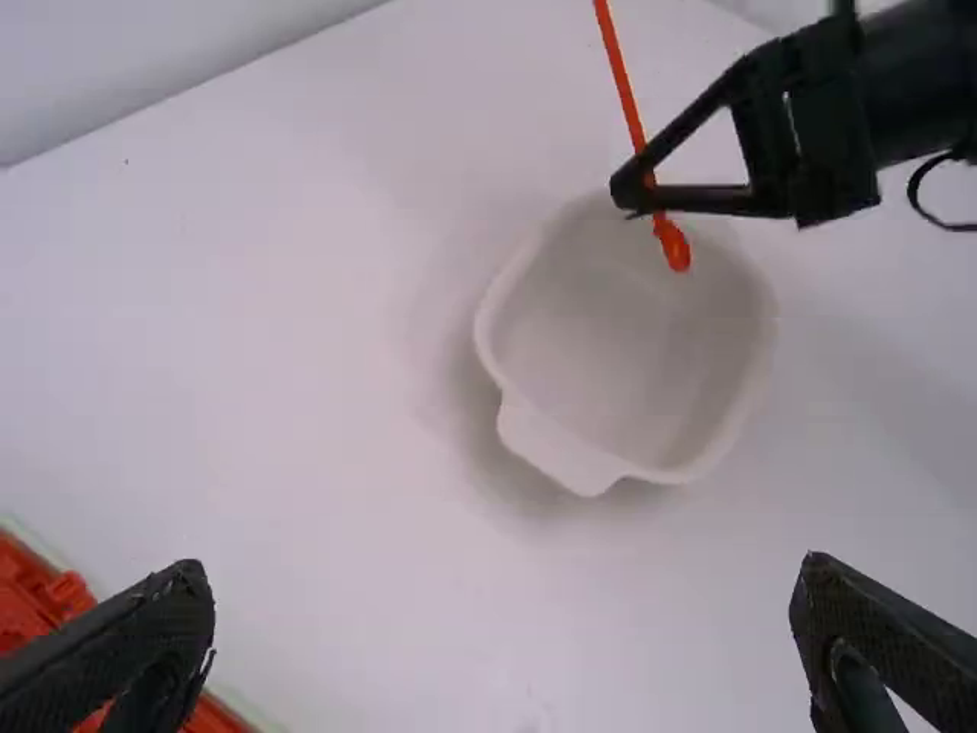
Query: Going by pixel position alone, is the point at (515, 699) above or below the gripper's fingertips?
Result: Below
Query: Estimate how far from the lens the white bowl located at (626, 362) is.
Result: 35.3 cm
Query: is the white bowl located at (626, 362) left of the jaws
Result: Nope
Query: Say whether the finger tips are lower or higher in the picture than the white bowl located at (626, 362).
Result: Lower
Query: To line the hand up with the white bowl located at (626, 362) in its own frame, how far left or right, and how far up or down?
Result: Right: 7.3 cm and down: 7.8 cm
